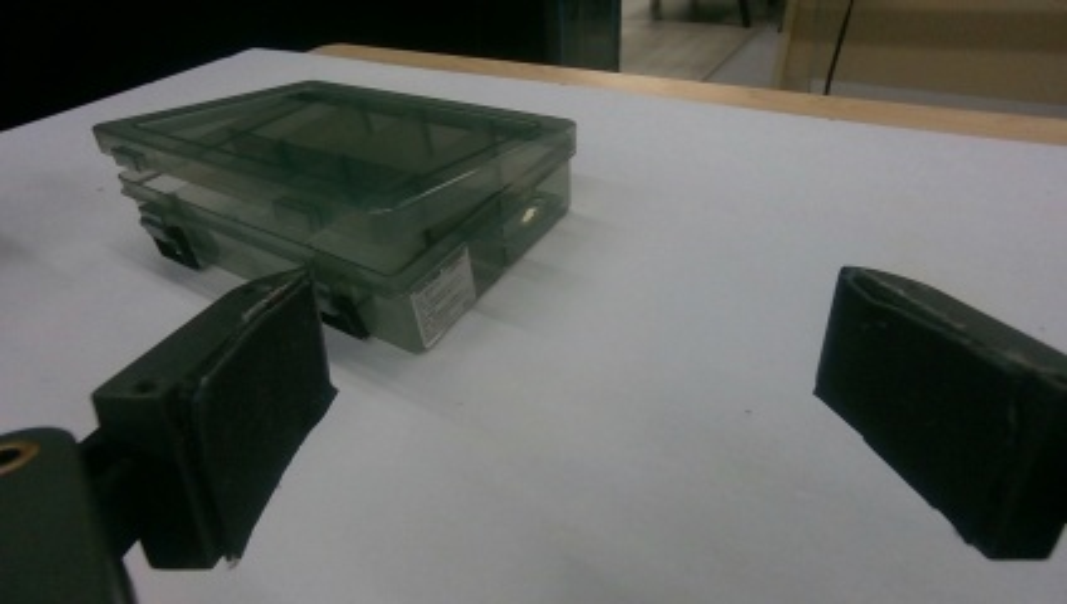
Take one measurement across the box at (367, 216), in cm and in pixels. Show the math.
Actual size ~ 20.7 cm
Edge pixels: (122, 179), (532, 241)
Size in pixels = sqrt((532 - 122)**2 + (241 - 179)**2) = 415 px
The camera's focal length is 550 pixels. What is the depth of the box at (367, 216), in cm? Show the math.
Depth = focal length * actual size / size in pixels = 550 * 20.7 / 415 = 27.4 cm
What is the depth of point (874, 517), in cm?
15.1
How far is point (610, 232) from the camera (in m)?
0.276
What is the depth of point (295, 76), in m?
0.530
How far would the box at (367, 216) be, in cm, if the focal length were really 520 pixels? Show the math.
Depth = focal length * actual size / size in pixels = 520 * 20.7 / 415 = 25.9 cm
